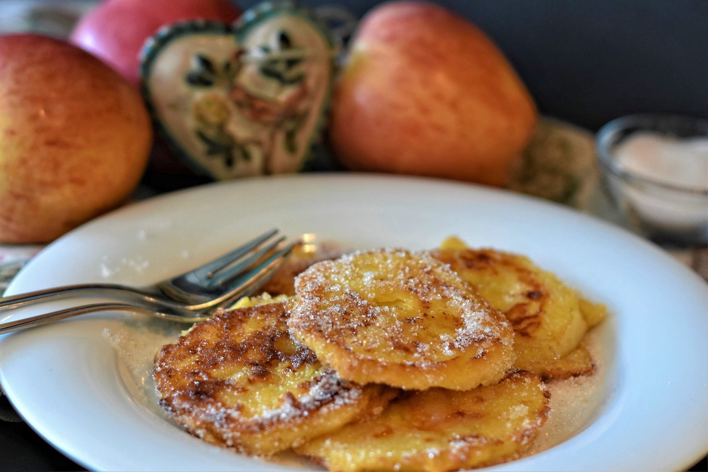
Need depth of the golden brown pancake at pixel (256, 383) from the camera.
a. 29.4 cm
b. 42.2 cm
a.
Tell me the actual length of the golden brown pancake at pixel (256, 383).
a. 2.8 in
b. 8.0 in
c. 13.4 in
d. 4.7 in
a.
